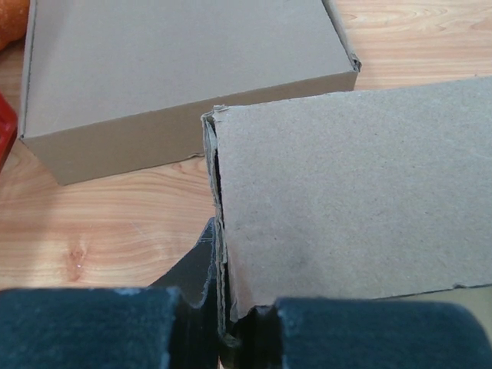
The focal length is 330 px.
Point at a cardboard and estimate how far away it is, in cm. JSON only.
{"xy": [134, 63], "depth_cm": 26.7}
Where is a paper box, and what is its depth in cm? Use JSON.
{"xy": [383, 186], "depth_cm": 9.9}
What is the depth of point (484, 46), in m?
0.325
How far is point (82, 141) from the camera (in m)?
0.258
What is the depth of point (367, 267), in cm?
8.7
